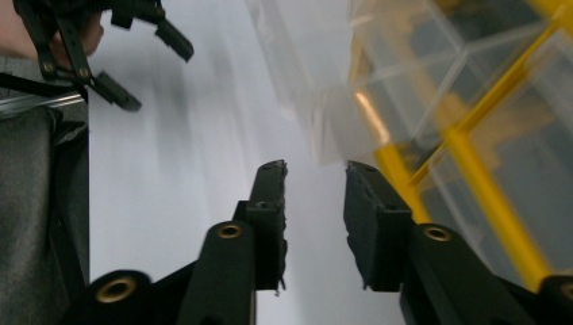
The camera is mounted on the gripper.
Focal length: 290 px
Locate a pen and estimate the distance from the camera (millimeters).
No pen in this image.

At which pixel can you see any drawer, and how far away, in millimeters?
(304, 67), 373 millimetres

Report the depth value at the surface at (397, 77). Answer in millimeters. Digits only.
131

